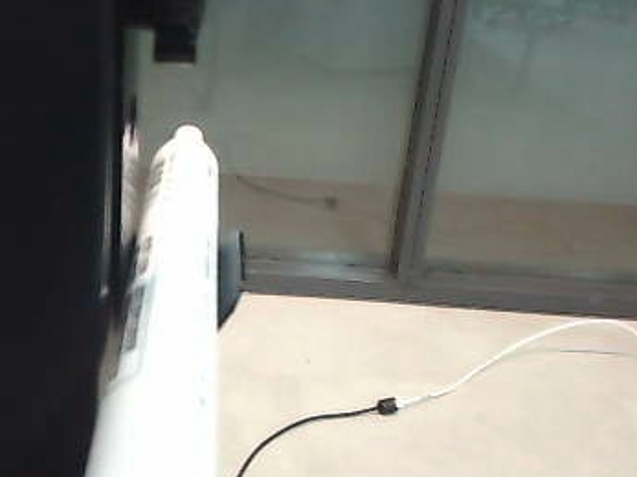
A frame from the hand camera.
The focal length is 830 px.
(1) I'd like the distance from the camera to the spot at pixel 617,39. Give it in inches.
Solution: The depth is 69.5 in.
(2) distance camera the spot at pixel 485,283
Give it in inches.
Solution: That's 77.9 in.
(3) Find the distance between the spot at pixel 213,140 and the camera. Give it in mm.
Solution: Approximately 1816 mm.
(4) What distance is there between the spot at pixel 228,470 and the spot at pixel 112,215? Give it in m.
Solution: Somewhere around 1.325 m.
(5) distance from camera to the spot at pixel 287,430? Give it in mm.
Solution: The camera is 1498 mm from the spot at pixel 287,430.
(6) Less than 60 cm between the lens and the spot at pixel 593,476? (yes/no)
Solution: no
